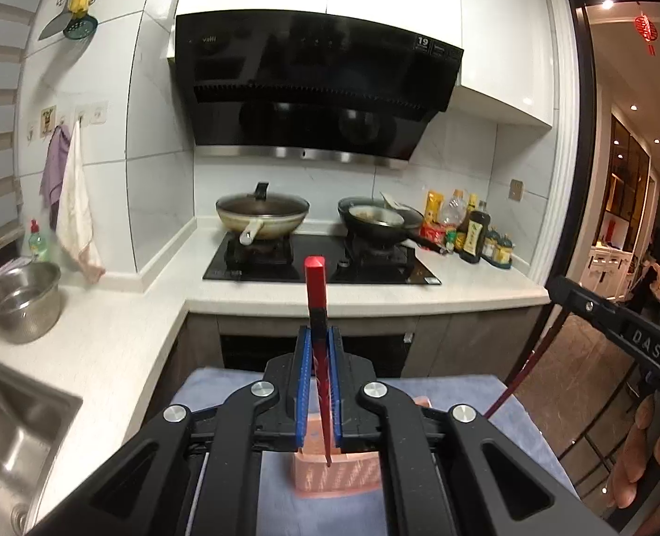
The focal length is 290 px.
Prompt: Now determine: the spot at pixel (x=304, y=37) or the spot at pixel (x=311, y=219), which is farther from the camera?
Response: spot at pixel (x=311, y=219)

Prompt: What's the camera depth reading for the spot at pixel (x=153, y=156) in mm?
Response: 667

Prompt: Depth-wise, the spot at pixel (x=490, y=147) or the spot at pixel (x=282, y=438): which comes first?
Response: spot at pixel (x=282, y=438)

Prompt: What's the range from the camera to the spot at pixel (x=235, y=281) in mm?
Response: 794

Prompt: Give me the range from the camera to the spot at pixel (x=227, y=33). Report lengths in mm.
Response: 574

Prompt: I need the actual distance from the spot at pixel (x=304, y=37) to the spot at pixel (x=153, y=156), not the on-screen one. Report lengths in mm.
Response: 556

